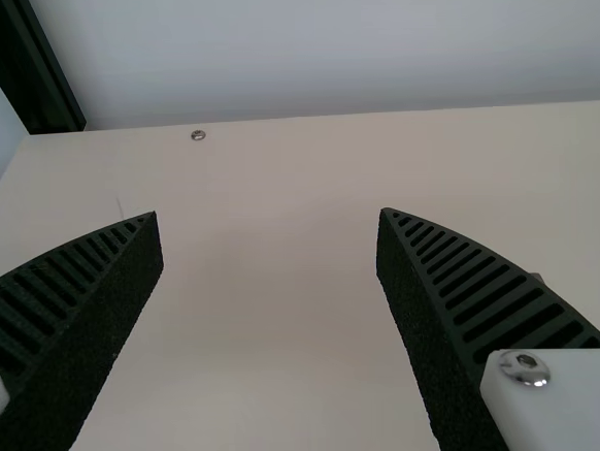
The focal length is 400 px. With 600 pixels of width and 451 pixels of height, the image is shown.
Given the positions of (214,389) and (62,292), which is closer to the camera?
(62,292)

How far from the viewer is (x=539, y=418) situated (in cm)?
6.2

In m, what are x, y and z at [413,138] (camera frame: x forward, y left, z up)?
(0.390, -0.111, 0.084)

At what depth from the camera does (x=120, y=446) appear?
0.730ft

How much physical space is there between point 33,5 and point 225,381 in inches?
13.92

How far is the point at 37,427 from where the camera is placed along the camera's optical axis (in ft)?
0.239

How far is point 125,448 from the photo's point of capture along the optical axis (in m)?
0.222

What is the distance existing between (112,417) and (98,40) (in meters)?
0.326

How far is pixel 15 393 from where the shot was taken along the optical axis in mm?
68

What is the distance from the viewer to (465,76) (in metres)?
0.443

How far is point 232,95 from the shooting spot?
1.402ft

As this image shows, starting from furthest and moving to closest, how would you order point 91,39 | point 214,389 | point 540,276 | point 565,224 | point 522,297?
point 91,39
point 565,224
point 540,276
point 214,389
point 522,297

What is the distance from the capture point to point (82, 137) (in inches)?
15.05

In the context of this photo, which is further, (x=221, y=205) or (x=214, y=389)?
(x=221, y=205)

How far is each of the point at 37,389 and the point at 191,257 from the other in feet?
0.752

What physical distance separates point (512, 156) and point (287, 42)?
242 millimetres

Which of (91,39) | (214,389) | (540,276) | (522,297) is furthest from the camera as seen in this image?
(91,39)

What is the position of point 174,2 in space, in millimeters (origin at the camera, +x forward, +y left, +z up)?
(352, 112, 200)

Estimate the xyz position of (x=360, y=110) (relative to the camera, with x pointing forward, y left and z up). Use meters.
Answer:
(0.458, -0.069, 0.131)

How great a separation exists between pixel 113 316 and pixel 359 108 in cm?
40.2

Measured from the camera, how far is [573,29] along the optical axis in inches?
16.34

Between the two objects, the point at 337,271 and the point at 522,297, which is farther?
the point at 337,271

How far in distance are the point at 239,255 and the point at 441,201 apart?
17.4 cm
